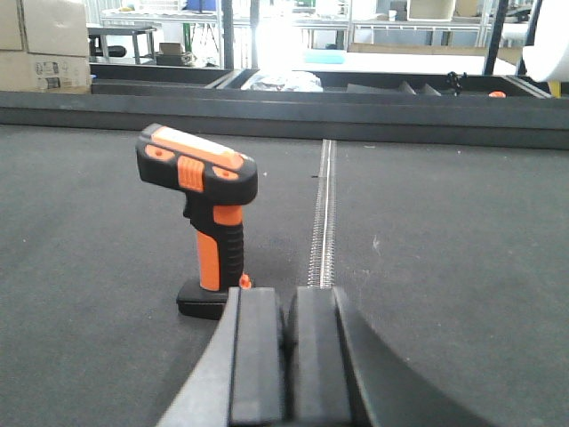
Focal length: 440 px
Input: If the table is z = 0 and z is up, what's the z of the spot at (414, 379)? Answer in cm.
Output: 23.9 centimetres.
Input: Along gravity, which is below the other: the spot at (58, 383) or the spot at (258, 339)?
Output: The spot at (58, 383).
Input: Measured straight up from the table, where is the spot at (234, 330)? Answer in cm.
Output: 23.5 centimetres.
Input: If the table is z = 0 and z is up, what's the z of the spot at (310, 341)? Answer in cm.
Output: 23.5 centimetres.
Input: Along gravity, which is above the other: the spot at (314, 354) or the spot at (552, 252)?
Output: The spot at (314, 354).
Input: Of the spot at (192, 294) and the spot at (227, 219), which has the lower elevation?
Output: The spot at (192, 294).
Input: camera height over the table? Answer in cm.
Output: 30.3 centimetres.
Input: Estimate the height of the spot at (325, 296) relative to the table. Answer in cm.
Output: 23.5 centimetres.
